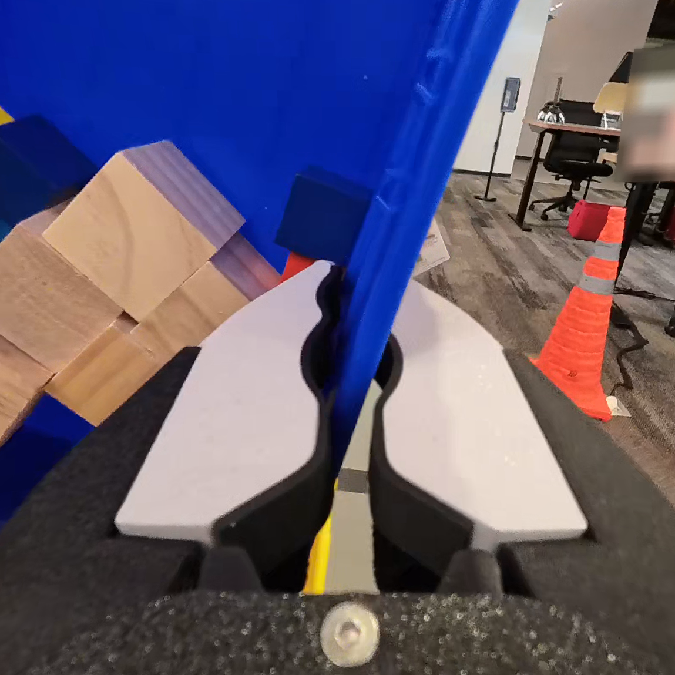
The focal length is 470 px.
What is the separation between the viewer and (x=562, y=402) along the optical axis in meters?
0.08

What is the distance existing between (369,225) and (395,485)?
82 millimetres

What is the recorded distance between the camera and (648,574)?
0.06 metres

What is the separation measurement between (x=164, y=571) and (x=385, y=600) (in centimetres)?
2.8

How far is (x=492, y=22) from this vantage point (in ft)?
0.23

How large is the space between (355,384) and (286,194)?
100mm

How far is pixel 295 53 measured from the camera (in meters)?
0.15

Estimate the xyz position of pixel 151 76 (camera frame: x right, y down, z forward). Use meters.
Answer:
(-0.064, -0.091, 0.160)

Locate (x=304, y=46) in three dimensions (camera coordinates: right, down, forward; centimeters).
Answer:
(-1.1, -9.7, 15.1)

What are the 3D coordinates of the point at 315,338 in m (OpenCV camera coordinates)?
(-0.004, -0.001, 0.099)

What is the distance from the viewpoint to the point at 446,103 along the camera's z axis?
7.6 cm

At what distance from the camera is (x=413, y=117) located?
0.376 feet

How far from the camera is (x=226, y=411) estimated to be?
8.2 cm

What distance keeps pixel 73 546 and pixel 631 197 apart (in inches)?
111.00

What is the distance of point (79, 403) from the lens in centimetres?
16.8

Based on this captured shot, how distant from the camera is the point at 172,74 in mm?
159
